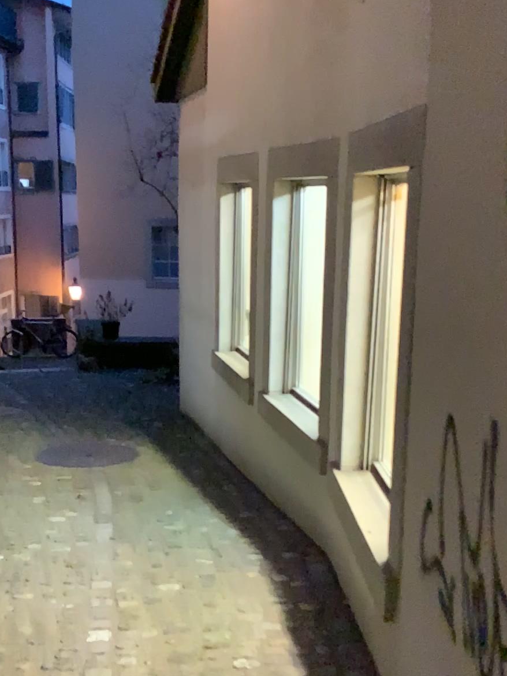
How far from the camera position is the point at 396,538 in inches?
104

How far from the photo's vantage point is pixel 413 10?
2.53 metres

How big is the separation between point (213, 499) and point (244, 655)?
1.95 m

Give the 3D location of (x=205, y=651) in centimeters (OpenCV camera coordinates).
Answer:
(-16, 105, 300)

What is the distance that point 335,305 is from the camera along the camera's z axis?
13.0 ft

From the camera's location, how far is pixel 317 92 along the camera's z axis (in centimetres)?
393

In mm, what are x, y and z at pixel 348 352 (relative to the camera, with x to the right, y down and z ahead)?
(397, 62, 3832)

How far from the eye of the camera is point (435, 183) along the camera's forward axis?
227 cm

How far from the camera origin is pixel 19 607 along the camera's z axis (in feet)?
11.0

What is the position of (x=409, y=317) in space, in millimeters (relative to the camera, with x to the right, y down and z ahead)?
(433, -55, 2559)

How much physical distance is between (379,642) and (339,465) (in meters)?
1.11

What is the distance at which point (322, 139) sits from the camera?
3877mm

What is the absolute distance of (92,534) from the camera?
4292mm

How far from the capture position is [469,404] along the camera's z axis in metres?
1.93
